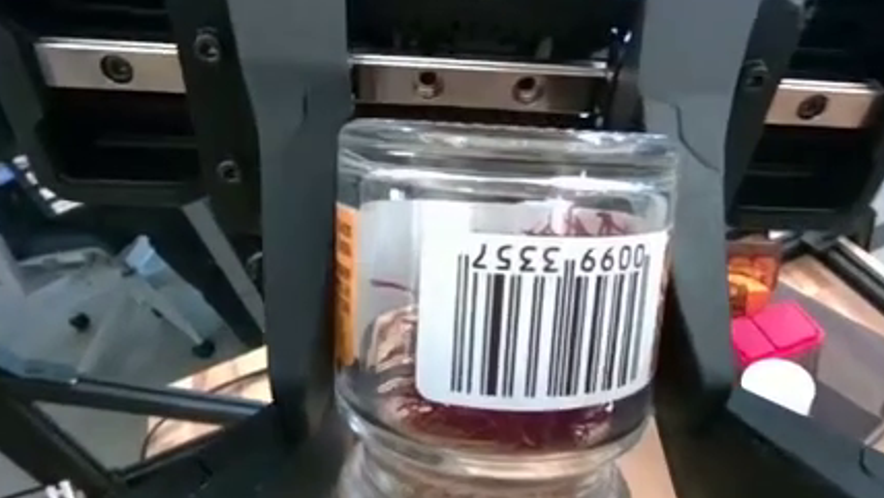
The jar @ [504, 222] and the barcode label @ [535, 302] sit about 0.010 meters from each other.
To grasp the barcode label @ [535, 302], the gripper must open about 0.019 meters.
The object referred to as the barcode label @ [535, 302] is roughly 0.029 meters long.
